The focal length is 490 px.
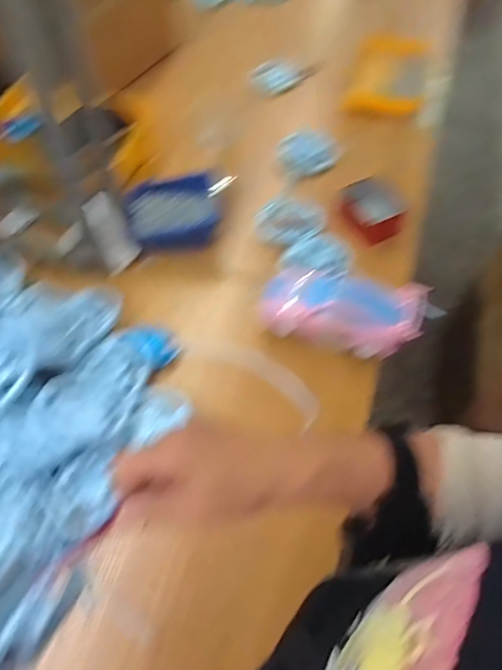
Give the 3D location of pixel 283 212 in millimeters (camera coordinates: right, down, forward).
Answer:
(52, -198, 794)

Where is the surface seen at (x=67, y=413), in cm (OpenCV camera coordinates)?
(-20.5, 8.7, 55.0)

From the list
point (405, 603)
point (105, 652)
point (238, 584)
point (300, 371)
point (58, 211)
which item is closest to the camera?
point (405, 603)

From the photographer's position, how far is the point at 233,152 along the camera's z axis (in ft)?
2.80

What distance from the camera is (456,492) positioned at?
338 mm

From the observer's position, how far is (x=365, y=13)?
1147 millimetres

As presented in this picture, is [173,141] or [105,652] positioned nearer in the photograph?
[105,652]

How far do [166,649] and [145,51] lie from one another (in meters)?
0.92

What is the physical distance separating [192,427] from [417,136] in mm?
721

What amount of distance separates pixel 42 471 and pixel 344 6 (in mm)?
1212

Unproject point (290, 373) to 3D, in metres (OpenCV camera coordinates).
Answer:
(0.054, 0.051, 0.664)

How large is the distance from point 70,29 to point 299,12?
92.6cm

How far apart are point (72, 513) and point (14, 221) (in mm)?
483

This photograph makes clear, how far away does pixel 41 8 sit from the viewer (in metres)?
0.48

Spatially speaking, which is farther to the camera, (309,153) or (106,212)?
(309,153)

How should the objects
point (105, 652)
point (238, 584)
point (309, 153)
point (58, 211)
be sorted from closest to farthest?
1. point (105, 652)
2. point (238, 584)
3. point (58, 211)
4. point (309, 153)

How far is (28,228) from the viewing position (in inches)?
30.95

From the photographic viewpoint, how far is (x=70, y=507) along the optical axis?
521 millimetres

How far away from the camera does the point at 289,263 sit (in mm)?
700

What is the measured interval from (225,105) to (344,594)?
76.5 centimetres

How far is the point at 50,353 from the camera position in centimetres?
57.9

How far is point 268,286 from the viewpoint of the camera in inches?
27.01

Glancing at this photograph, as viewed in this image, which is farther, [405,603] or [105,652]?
[105,652]
